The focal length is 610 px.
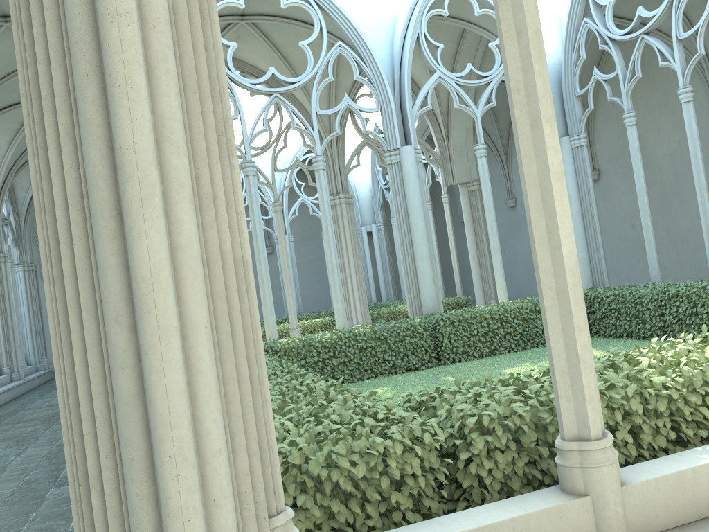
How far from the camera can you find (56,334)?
2069mm

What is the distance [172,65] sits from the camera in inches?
82.0

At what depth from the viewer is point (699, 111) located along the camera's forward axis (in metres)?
14.7

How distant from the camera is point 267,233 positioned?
28.1 meters

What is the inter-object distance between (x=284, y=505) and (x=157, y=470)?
56cm

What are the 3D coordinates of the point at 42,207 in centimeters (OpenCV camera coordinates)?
(-106, -20, 208)

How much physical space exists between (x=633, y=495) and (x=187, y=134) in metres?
2.30

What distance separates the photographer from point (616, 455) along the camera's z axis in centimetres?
259

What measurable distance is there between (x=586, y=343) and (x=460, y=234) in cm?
2490

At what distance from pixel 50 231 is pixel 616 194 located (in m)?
17.9

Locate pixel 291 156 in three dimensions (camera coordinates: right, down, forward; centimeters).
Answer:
(-266, -463, 2605)

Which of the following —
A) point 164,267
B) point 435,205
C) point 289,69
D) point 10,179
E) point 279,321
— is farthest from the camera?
point 435,205

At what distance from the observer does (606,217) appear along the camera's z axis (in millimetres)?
18182

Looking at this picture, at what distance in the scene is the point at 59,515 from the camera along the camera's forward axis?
5287mm

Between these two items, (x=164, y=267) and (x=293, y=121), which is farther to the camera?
(x=293, y=121)

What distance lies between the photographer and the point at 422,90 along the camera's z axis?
11.8 metres

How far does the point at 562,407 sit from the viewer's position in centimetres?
261

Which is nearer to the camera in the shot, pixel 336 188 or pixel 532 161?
pixel 532 161

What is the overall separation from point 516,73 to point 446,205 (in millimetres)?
16273

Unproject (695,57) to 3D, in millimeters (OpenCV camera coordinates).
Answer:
(5408, -3300, 9738)

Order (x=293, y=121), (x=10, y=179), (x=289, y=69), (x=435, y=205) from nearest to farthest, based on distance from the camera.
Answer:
(x=293, y=121) → (x=289, y=69) → (x=10, y=179) → (x=435, y=205)

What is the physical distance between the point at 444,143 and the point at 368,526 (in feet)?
49.5

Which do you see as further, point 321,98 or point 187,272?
point 321,98
